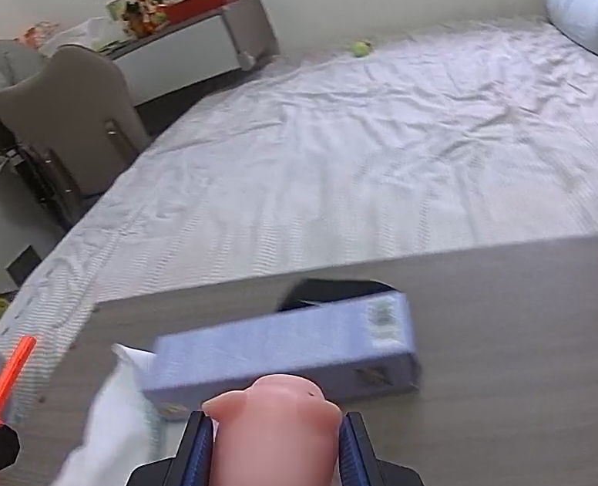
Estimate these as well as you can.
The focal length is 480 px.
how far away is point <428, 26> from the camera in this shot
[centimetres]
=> Roughly 154.2 centimetres
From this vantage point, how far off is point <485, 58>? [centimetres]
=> Roughly 104.7 centimetres
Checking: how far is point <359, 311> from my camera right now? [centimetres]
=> Roughly 25.0 centimetres
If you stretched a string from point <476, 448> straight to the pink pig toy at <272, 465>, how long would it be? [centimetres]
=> Roughly 13.7 centimetres
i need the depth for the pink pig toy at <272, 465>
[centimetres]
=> Roughly 9.9 centimetres
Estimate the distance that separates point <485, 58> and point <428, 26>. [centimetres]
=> Roughly 59.0 centimetres
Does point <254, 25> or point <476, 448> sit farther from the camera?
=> Point <254, 25>
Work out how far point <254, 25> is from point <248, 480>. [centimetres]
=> Roughly 160.9 centimetres
